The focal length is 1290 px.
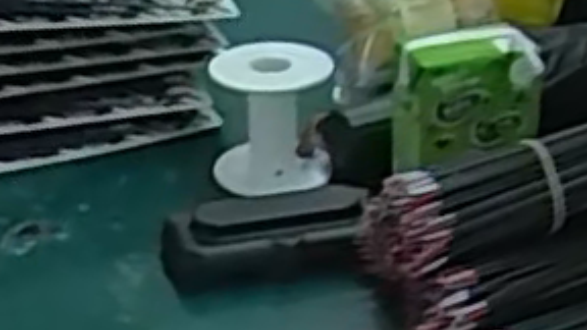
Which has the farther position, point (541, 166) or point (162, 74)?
point (162, 74)

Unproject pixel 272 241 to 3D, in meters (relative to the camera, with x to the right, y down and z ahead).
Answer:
(-0.010, 0.036, 0.610)

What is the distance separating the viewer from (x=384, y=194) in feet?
1.777

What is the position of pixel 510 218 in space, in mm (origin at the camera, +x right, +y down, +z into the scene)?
(90, 22, 537)

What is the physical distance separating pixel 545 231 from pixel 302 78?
0.177 metres

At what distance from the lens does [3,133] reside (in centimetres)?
71.5

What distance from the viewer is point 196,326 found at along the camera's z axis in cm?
59.3

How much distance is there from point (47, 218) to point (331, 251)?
0.499 ft

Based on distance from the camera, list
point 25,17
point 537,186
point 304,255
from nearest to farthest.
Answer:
point 537,186
point 304,255
point 25,17

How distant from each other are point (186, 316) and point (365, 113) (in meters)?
0.153

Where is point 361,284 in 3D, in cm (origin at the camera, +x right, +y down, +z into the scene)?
(3.2, 5.5, 60.4)

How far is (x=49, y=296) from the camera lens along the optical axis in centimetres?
60.8

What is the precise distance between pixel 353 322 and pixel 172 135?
0.205 meters

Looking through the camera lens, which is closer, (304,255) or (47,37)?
(304,255)

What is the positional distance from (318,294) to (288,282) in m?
0.016

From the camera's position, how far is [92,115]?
2.389ft

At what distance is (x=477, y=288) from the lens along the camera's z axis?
52.8cm

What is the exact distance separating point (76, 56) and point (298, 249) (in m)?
0.194

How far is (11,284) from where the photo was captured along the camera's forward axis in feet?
2.021

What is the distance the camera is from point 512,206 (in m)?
0.538

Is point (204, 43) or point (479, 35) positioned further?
point (204, 43)

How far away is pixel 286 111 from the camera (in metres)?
0.673

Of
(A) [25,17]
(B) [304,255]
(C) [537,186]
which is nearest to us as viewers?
(C) [537,186]
